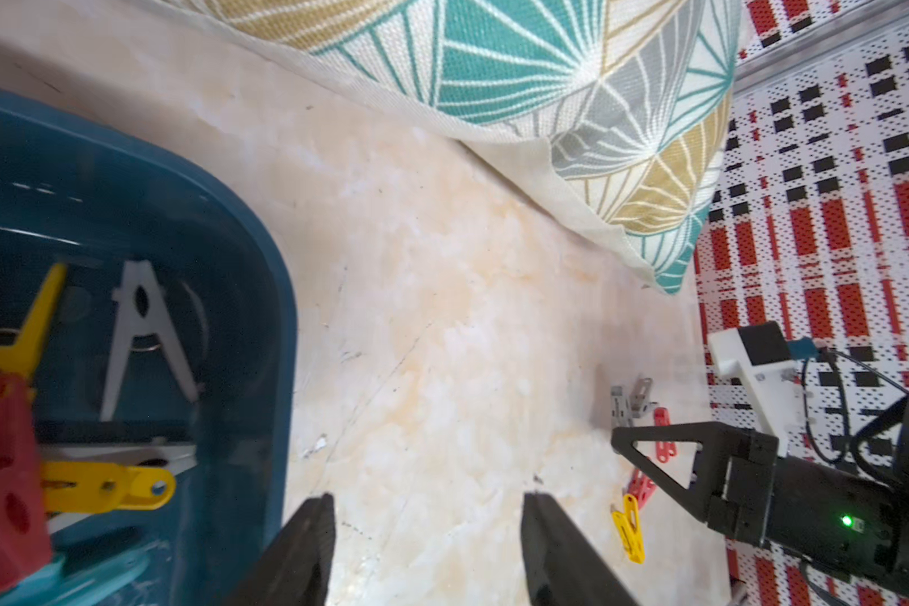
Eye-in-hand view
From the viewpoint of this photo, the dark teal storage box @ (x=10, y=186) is 5 inches away.
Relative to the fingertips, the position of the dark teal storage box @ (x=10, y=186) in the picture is higher.
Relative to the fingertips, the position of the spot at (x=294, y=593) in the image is lower.
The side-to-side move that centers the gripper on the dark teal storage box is 5 inches left.
